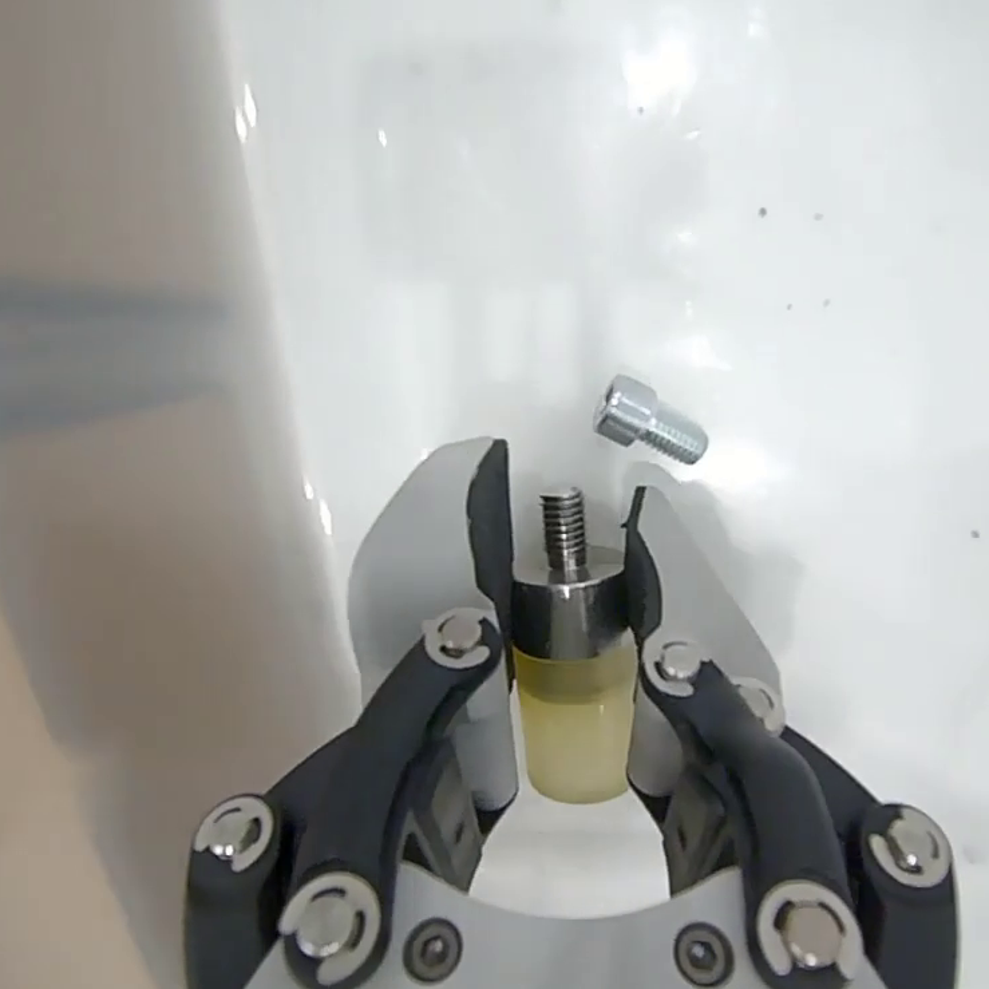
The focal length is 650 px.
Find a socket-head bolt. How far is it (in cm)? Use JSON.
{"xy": [649, 420], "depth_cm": 12.8}
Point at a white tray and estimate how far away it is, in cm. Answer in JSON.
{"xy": [933, 55], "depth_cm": 10.8}
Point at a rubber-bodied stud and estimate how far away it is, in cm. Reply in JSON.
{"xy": [562, 657], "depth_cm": 11.6}
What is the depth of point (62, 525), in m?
0.093
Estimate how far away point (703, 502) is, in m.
0.133
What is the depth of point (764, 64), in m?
0.112
